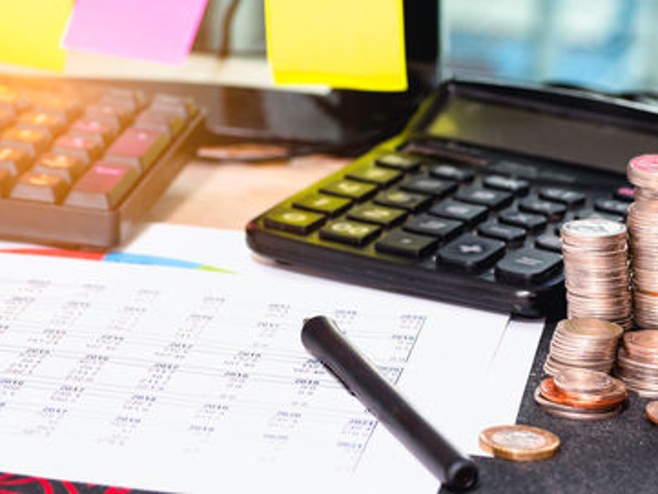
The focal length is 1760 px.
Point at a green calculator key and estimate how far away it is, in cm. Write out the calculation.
Location: (292, 221)
Edges: (265, 219), (323, 221)
Size in pixels = √((323 - 265)² + (221 - 219)²) = 58 px
True size ≈ 2.3 cm
Depth = focal length · true size / size in pixels = 1760 · 2.3 / 58 = 69.8 cm
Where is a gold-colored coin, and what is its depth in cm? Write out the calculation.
Location: (520, 442)
Edges: (480, 440), (560, 445)
Size in pixels = √((560 - 480)² + (445 - 440)²) = 80 px
True size ≈ 2.5 cm
Depth = focal length · true size / size in pixels = 1760 · 2.5 / 80 = 55.0 cm
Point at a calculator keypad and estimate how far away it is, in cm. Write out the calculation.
Location: (442, 217)
Edges: (267, 214), (620, 217)
Size in pixels = √((620 - 267)² + (217 - 214)²) = 353 px
True size ≈ 13.8 cm
Depth = focal length · true size / size in pixels = 1760 · 13.8 / 353 = 68.8 cm
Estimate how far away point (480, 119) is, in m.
0.768
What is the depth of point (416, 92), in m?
0.820
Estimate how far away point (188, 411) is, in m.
0.573
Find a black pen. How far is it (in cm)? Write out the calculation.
Location: (387, 405)
Edges: (305, 321), (471, 487)
Size in pixels = √((471 - 305)² + (487 - 321)²) = 235 px
True size ≈ 7.4 cm
Depth = focal length · true size / size in pixels = 1760 · 7.4 / 235 = 55.4 cm
